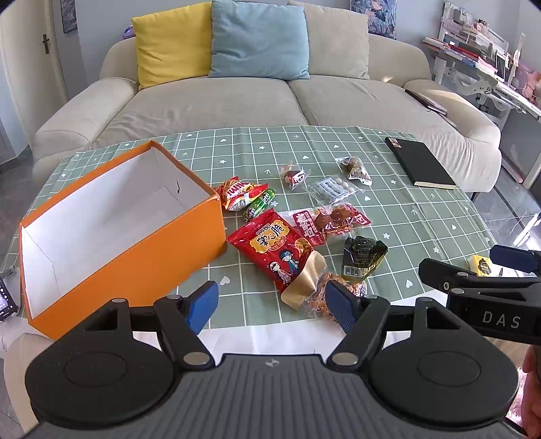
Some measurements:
Guess how far the shiny plastic snack packs at (270, 248) is from the lens. Report lengths in centimeters. No need to be exact. (Use NOT_FOUND if it's out of view.)
Answer: It's 36 cm away.
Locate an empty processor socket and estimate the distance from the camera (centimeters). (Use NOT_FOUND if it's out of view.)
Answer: NOT_FOUND
